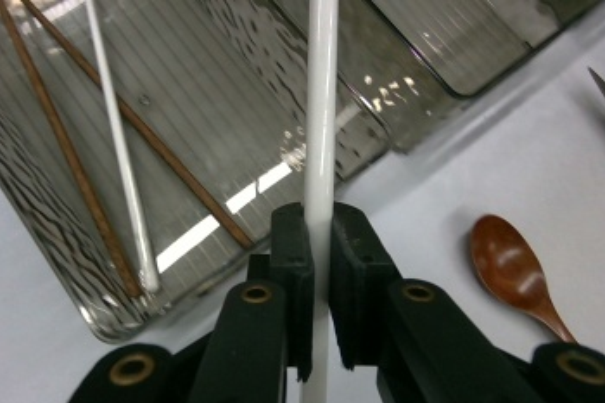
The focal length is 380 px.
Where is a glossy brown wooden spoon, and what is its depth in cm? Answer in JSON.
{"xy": [510, 274], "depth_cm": 23.1}
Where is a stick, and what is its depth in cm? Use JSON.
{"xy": [89, 194], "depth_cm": 22.5}
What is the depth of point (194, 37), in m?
0.264
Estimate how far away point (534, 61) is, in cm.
29.3
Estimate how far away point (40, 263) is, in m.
0.219
